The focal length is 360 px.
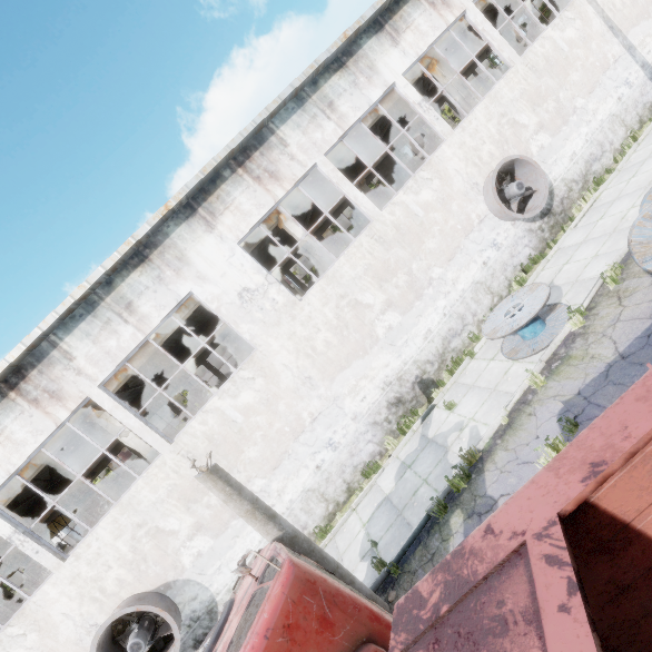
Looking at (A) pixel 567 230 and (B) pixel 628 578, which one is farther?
(A) pixel 567 230

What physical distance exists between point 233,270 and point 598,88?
1558 centimetres

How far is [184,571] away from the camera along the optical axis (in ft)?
34.0

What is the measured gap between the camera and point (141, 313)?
10.6 metres

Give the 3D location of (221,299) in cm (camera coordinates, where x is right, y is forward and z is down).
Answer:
(-315, 1095, -79)

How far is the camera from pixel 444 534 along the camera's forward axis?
7.15 metres

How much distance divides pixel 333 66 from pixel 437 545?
14.1 m

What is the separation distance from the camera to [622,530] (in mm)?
2621

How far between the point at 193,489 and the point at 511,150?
15645 millimetres

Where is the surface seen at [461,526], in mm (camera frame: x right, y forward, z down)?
(2707, 6948, 4016)

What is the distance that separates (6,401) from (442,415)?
40.0 feet

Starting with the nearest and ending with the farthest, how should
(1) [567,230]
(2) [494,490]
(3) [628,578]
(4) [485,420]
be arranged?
(3) [628,578], (2) [494,490], (4) [485,420], (1) [567,230]

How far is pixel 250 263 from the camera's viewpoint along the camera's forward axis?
36.6 feet

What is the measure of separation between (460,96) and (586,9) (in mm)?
5058

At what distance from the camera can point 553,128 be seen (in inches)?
522

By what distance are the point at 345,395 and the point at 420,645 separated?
29.6 feet

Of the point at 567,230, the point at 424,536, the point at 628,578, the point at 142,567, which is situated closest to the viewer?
the point at 628,578

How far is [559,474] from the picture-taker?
2455 millimetres

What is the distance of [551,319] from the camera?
9.47 m

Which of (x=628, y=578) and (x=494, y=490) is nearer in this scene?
(x=628, y=578)

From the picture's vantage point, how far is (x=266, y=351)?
1110 centimetres

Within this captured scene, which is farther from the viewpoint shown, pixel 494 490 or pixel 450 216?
pixel 450 216

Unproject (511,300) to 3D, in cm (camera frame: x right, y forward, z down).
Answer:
(539, 1021, -72)
